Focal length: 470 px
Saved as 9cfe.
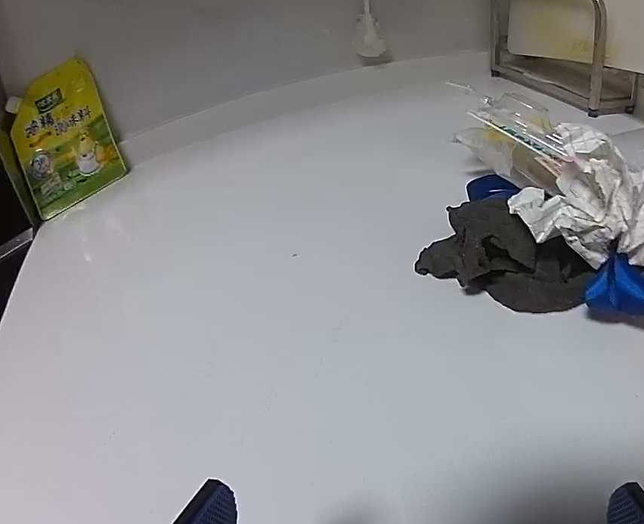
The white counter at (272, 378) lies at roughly 9.2 inches from the camera.
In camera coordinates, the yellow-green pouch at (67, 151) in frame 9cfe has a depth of 20.3 inches.
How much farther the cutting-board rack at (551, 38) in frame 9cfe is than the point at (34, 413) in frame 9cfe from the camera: 10.0 inches.
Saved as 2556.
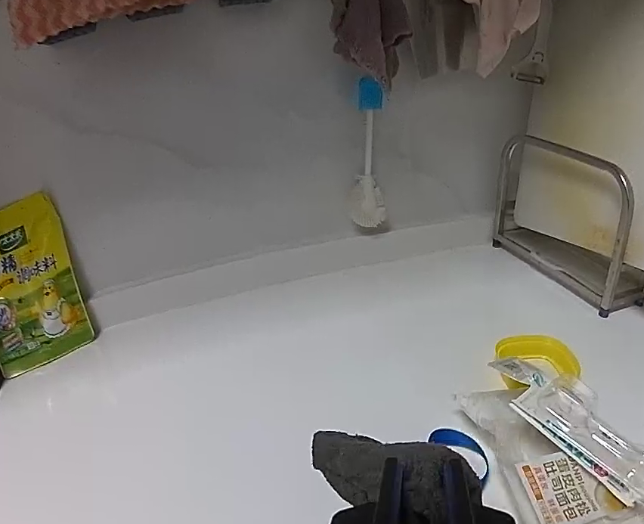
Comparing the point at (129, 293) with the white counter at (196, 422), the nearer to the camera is the white counter at (196, 422).
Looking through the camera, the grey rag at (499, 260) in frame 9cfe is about 9.8 inches away.
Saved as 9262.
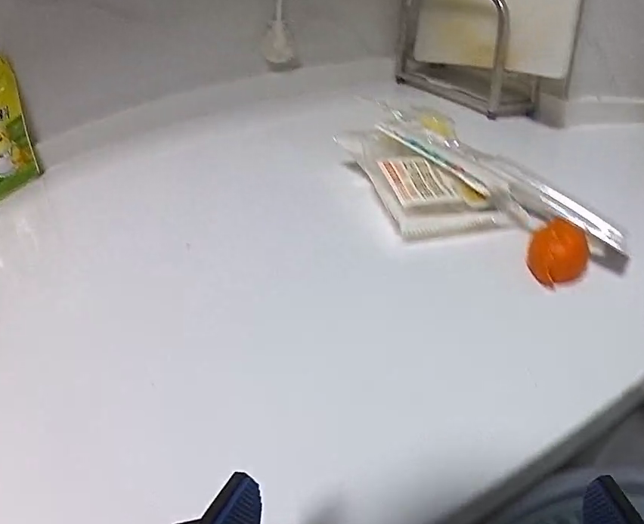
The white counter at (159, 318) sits 10.3 inches from the camera.
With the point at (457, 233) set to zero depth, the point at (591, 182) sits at 3.2 inches.
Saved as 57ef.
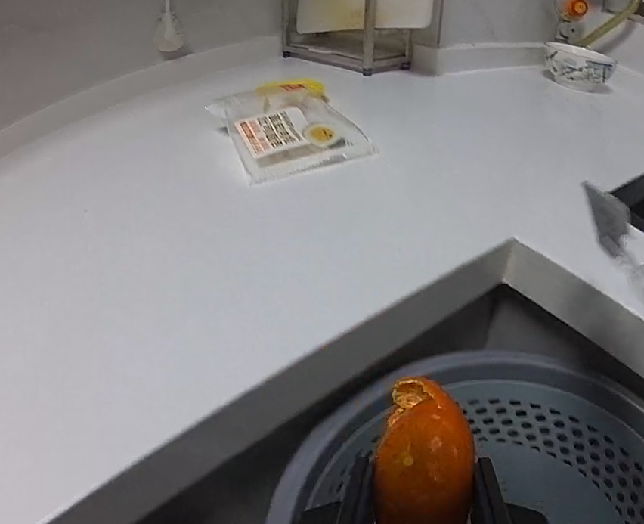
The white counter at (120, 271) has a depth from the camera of 10.6 inches.
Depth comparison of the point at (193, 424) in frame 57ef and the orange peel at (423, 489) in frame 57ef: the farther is the point at (193, 424) in frame 57ef.
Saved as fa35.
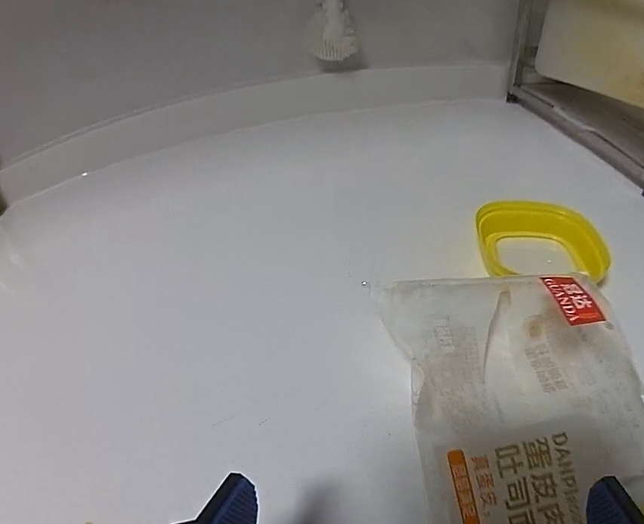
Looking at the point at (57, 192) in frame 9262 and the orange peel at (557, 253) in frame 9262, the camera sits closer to the orange peel at (557, 253) in frame 9262.
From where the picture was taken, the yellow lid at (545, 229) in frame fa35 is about 9.9 inches away.
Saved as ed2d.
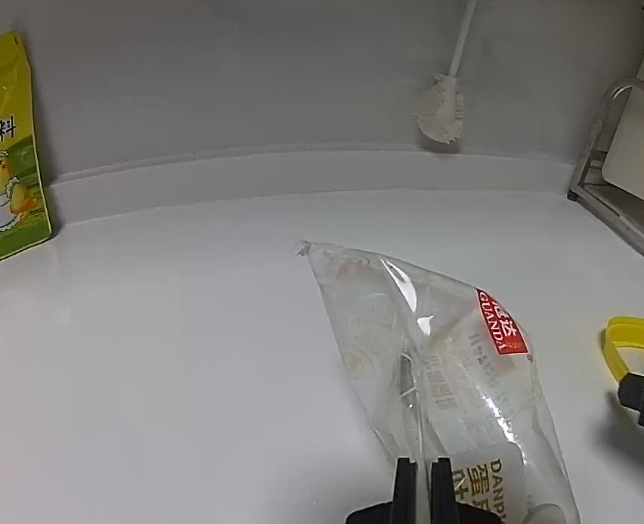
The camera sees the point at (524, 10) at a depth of 14.2 inches.
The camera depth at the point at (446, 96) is 15.4 inches.
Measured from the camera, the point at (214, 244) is 13.4 inches away.
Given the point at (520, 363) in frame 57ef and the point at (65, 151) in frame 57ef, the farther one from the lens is the point at (65, 151) in frame 57ef.
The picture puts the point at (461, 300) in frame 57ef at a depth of 10.5 inches.
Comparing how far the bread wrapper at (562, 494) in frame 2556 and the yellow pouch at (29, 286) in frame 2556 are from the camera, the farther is the yellow pouch.
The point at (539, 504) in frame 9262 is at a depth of 8.1 inches.
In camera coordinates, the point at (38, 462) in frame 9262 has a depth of 7.2 inches.
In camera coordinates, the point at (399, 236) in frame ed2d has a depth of 14.4 inches.
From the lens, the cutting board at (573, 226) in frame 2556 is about 19.1 inches away.
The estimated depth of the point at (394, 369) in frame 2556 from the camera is 15.5 inches.
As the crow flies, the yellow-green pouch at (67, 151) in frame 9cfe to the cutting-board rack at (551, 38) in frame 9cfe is 24.4 inches.
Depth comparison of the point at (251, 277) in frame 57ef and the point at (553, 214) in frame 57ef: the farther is the point at (553, 214) in frame 57ef.
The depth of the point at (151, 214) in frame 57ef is 12.6 inches.
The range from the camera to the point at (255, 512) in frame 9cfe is 6.9 inches.
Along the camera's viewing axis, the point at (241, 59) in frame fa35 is 15.6 inches out.
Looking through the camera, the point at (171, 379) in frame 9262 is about 8.7 inches away.
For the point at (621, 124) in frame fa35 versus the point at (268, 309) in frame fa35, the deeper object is the point at (621, 124) in frame fa35.
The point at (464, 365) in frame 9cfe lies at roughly 8.4 inches from the camera.
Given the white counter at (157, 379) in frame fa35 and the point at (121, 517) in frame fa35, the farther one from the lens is the white counter at (157, 379) in frame fa35.
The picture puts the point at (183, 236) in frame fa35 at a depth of 11.4 inches.
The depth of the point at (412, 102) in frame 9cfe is 22.3 inches.
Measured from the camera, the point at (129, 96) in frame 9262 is 21.9 inches away.
